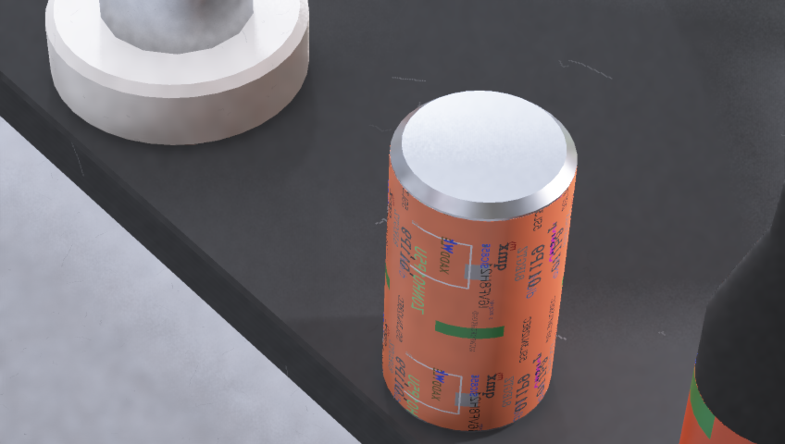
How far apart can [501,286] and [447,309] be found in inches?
0.90

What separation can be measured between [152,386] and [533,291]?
0.978 m

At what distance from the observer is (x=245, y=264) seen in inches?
33.10

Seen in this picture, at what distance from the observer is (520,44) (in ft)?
3.102

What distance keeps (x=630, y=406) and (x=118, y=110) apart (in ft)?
0.840

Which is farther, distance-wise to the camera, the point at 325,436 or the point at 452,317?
the point at 325,436

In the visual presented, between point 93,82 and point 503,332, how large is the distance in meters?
0.238

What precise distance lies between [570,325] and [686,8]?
0.215 m

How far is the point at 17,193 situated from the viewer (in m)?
1.825

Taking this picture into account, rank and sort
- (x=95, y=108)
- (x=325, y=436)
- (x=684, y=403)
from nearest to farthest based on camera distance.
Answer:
(x=684, y=403) < (x=95, y=108) < (x=325, y=436)

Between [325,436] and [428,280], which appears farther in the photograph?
[325,436]

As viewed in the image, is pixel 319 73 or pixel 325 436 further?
pixel 325 436

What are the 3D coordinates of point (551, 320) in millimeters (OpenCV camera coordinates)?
(59, 36, 755)

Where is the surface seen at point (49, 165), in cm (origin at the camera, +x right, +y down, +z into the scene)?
(-31.1, -5.2, 185.2)

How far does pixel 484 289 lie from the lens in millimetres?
719

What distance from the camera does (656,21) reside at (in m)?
0.960

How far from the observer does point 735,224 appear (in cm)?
86.5

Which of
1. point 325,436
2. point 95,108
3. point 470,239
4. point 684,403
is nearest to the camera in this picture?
point 470,239

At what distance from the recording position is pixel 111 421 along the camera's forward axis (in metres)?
1.642

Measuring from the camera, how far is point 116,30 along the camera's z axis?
2.900ft

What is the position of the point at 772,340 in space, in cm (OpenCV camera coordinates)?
(11.3, 3.6, 60.9)

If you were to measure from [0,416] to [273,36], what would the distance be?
83.1cm

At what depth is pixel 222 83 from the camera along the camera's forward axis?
870 mm
